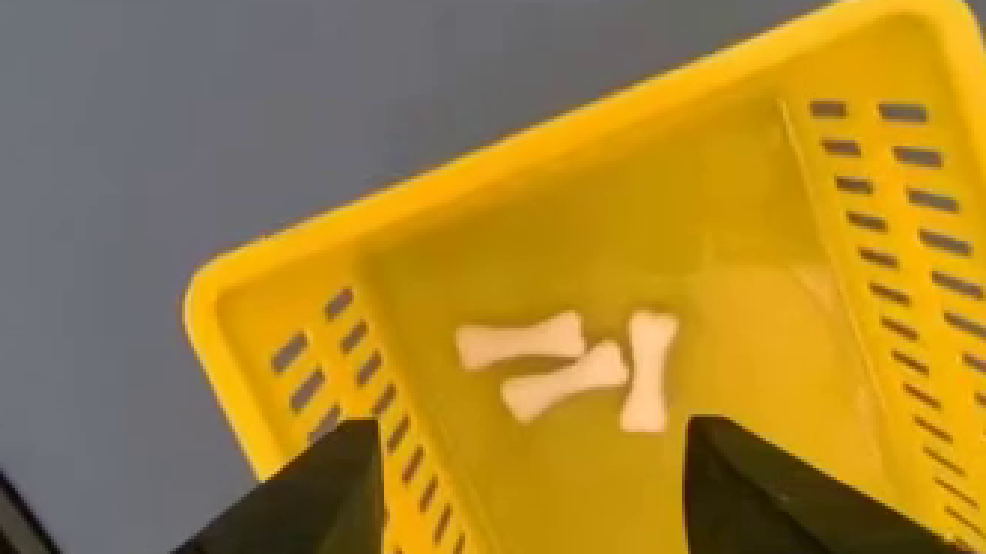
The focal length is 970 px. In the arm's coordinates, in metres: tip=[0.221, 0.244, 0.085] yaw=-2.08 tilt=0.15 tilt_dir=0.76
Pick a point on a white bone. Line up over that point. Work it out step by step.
White bone: pixel (597, 373)
Spot straight below the gripper: (573, 260)
Offset right in the picture ≈ 0.005 m
Offset up in the picture ≈ -0.022 m
Picture right, in the arm's axes = (cos(yaw), sin(yaw)) = (cos(-2.08), sin(-2.08)) = (-0.487, -0.873)
Picture up, in the arm's axes = (-sin(yaw), cos(yaw)) = (0.873, -0.487)
Move = offset right · picture right + offset up · picture up = 0.005 · (-0.487, -0.873) + (-0.022) · (0.873, -0.487) = (-0.022, 0.006) m
New position = tip + move = (0.221, 0.244) + (-0.022, 0.006) = (0.199, 0.250) m
Length of the move = √((-0.022)² + 0.006²) = 0.023 m
Lined up already (within 0.02 m)? 0.023 ≥ 0.02, so no
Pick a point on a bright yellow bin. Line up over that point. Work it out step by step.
Bright yellow bin: pixel (784, 198)
Spot straight below the gripper: (573, 260)
Offset right in the picture ≈ 0.039 m
Offset up in the picture ≈ 0.014 m
Picture right, in the arm's axes = (cos(yaw), sin(yaw)) = (cos(-2.08), sin(-2.08)) = (-0.487, -0.873)
Picture up, in the arm's axes = (-sin(yaw), cos(yaw)) = (0.873, -0.487)
Move = offset right · picture right + offset up · picture up = 0.039 · (-0.487, -0.873) + 0.014 · (0.873, -0.487) = (-0.007, -0.041) m
New position = tip + move = (0.221, 0.244) + (-0.007, -0.041) = (0.214, 0.203) m
Length of the move = √((-0.007)² + (-0.041)²) = 0.042 m
Lined up already (within 0.02 m)? 0.042 ≥ 0.02, so no
